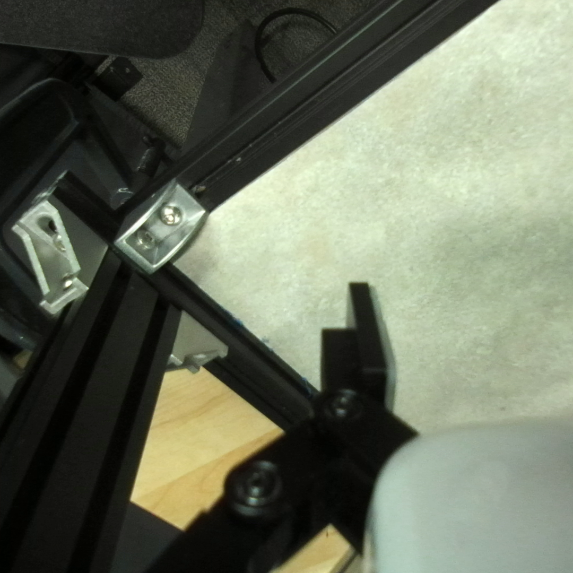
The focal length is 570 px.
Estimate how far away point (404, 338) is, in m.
0.275
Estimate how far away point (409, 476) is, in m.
0.076
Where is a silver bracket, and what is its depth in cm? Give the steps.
Pixel: (162, 225)
Endpoints: (129, 257), (191, 195)
Span in the image = sqrt((191 - 129)^2 + (257 - 195)^2) = 88 px
Physical span ≈ 3.4 cm
Distance = focal length * physical span / span in the image = 570 * 3.4 / 88 = 22.0 cm
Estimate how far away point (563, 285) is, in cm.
25.6
